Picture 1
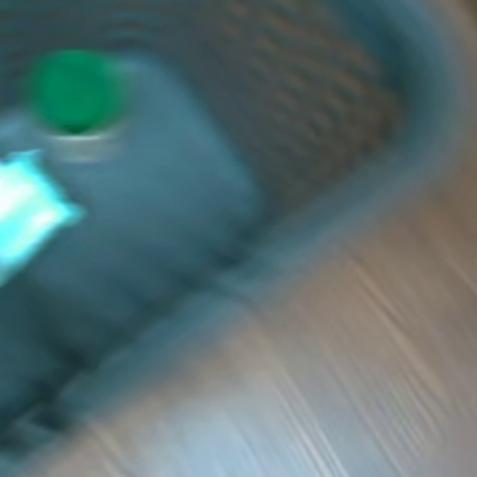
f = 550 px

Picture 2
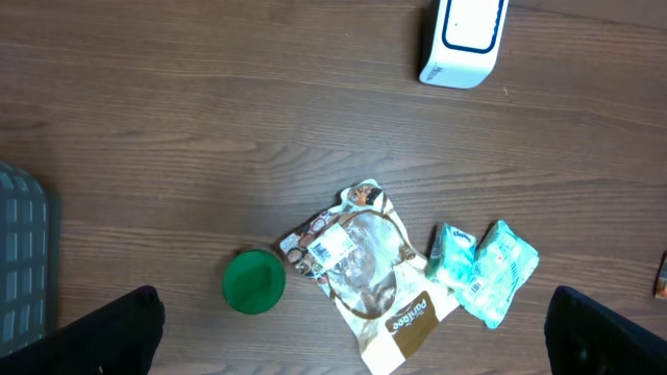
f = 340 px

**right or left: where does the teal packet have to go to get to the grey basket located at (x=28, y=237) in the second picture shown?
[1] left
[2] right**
[1] left

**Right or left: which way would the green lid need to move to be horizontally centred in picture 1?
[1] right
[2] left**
[1] right

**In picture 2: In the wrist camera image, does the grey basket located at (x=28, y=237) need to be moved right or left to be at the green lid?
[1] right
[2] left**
[1] right

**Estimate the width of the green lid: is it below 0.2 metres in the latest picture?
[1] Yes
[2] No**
[1] Yes

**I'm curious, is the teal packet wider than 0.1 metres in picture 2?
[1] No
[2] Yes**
[1] No

